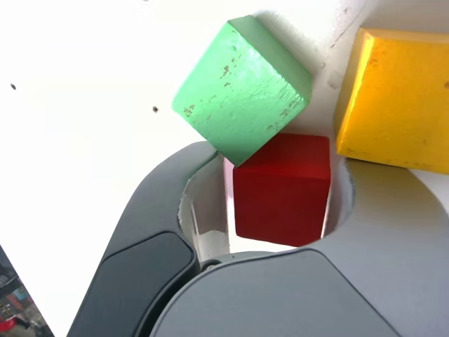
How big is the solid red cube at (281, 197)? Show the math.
Real span ≈ 5.2 cm
Endpoints: (281, 133), (281, 243)
Span in pixels = 243 − 133 = 110 px
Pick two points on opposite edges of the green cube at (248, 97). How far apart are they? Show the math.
Real span ≈ 3.6 cm
Endpoints: (204, 53), (280, 129)
Span in pixels = √((280 − 204)² + (129 − 53)²) = 107 px
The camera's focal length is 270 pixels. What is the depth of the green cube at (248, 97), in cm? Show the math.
Distance from the camera = focal length × real span / span in pixels = 270 × 3.6 / 107 = 9.1 cm
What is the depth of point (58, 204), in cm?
24.2
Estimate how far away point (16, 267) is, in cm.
34.3
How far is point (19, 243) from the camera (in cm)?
30.5
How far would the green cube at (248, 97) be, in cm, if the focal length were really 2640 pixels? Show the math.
Distance from the camera = focal length × real span / span in pixels = 2640 × 3.6 / 107 = 88.8 cm
